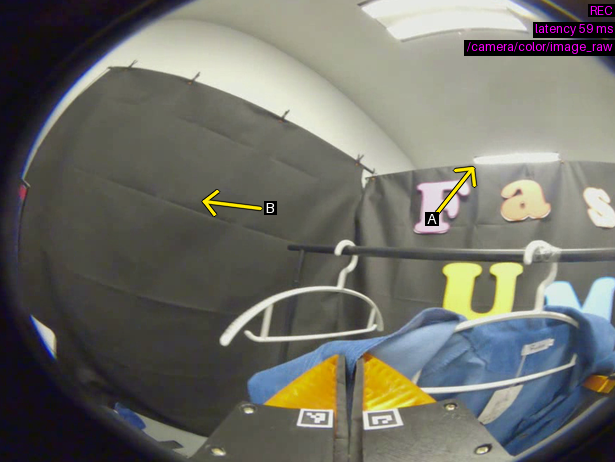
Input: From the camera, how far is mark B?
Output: 80.1 cm
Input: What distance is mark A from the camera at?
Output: 90.2 cm
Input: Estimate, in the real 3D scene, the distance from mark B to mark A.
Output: 128.0 cm
